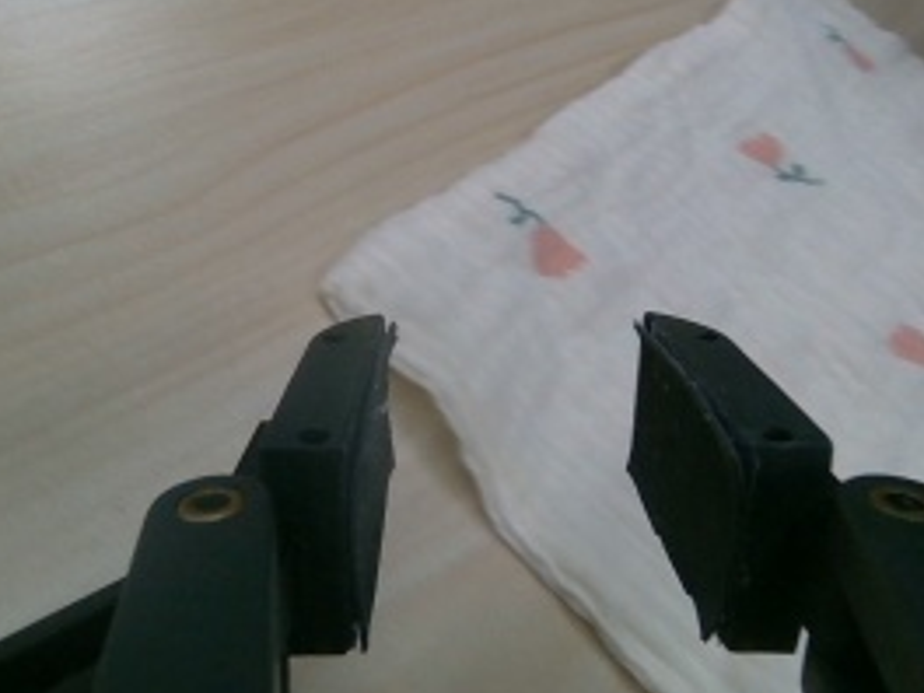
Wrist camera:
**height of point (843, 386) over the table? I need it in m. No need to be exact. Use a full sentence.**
Point (843, 386) is 0.00 metres above the table.

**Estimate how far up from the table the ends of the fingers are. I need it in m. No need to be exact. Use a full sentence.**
The tool tip's height over the table is 0.05 metres.

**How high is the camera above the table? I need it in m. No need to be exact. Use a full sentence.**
The camera is 0.14 metres above the table.

